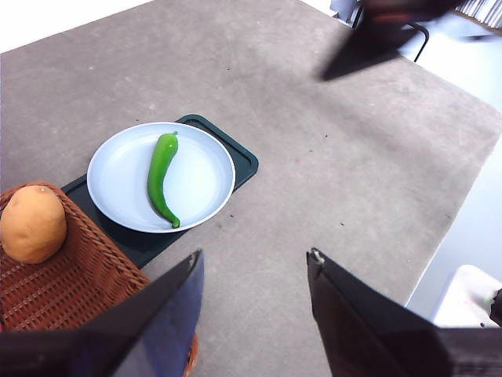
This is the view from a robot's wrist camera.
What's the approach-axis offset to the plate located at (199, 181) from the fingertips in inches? About 15.4 in along the axis.
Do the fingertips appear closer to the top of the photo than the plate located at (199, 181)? No.
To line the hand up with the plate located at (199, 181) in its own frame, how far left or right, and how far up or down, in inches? It's 3.4 in left and 4.1 in down in the gripper's frame.
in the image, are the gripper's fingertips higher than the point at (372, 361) Yes.
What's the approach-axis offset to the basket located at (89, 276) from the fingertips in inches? About 9.3 in along the axis.
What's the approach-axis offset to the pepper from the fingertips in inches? About 15.9 in along the axis.
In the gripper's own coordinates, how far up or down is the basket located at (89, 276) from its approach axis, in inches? You'd move 6.6 in down.
